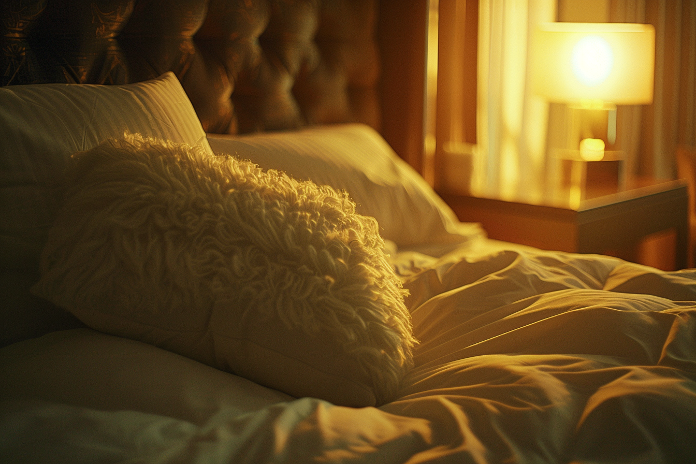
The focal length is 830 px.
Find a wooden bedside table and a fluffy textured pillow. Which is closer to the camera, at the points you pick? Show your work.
Wooden bedside table: pixel (586, 221), depth ≈ 188.0 cm
Fluffy textured pillow: pixel (231, 269), depth ≈ 110.7 cm
Compare the depths: 110.7 < 188.0
Closer to the camera: fluffy textured pillow
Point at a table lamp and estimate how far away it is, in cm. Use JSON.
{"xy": [593, 81], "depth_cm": 201.6}
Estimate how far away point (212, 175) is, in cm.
116.1
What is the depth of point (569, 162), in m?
2.13
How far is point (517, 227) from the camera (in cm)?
197.7
